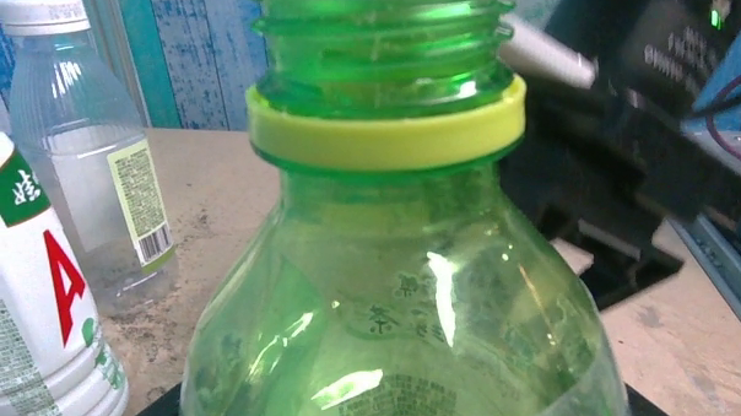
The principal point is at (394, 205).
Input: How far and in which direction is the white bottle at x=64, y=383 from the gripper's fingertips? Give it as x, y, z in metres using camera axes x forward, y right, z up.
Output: 0.119, -0.150, -0.047
